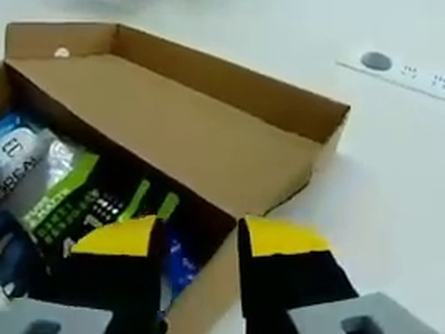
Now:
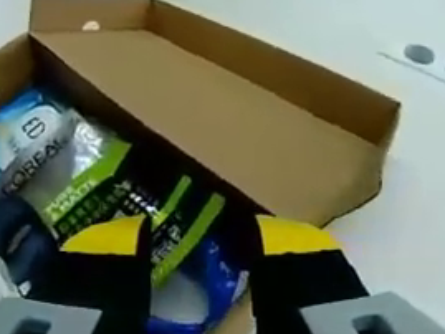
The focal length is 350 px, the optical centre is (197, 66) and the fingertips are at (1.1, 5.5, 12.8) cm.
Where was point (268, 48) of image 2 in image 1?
[225, 65]
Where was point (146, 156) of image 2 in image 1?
[111, 165]
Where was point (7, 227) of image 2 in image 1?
out of view
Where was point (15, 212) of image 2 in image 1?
out of view
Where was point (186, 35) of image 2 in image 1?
[149, 57]
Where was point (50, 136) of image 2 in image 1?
[27, 154]
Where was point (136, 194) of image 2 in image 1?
[103, 199]
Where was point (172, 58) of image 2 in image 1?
[137, 79]
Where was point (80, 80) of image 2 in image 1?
[53, 102]
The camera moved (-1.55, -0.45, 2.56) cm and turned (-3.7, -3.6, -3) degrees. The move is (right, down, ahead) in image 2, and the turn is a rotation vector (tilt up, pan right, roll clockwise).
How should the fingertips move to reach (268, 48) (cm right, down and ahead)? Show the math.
Same point in image 1: (225, 65)
Lens distortion: too large to triangulate
Depth ≈ 31.1 cm
Right of the camera = (x - centre x) * depth / focal length = (268 - 197) * 31.1 / 350 = 6.3 cm
Down from the camera = (y - centre y) * depth / focal length = (48 - 66) * 31.1 / 350 = -1.6 cm
From the fingertips = (right, down, depth) - fingertips = (6.3, -1.6, 31.1) - (1.1, 5.5, 12.8) = (5.2, -7.1, 18.3) cm
Would closing now pinch that exact spot? no
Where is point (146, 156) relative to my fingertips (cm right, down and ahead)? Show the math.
Same point in image 1: (111, 165)
Lens distortion: too large to triangulate
Depth ≈ 20.6 cm
Right of the camera = (x - centre x) * depth / focal length = (146 - 197) * 20.6 / 350 = -3.0 cm
Down from the camera = (y - centre y) * depth / focal length = (156 - 66) * 20.6 / 350 = 5.3 cm
From the fingertips = (right, down, depth) - fingertips = (-3.0, 5.3, 20.6) - (1.1, 5.5, 12.8) = (-4.1, -0.2, 7.8) cm
Would closing now pinch that exact spot? no
